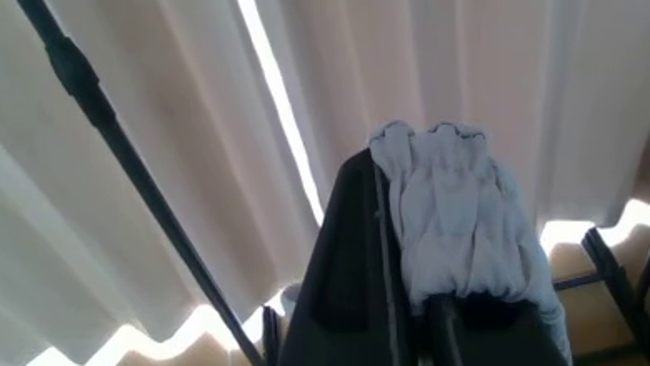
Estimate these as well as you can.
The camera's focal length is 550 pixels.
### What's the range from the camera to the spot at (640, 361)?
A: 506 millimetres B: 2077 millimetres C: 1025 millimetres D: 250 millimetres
C

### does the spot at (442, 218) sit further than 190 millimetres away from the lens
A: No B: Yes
A

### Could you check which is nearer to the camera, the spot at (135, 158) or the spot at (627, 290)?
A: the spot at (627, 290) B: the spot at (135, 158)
B

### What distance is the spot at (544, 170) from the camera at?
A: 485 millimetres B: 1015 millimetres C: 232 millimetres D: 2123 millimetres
B

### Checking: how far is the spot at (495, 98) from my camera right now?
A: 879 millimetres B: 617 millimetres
A

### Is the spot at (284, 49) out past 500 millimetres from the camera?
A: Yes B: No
A

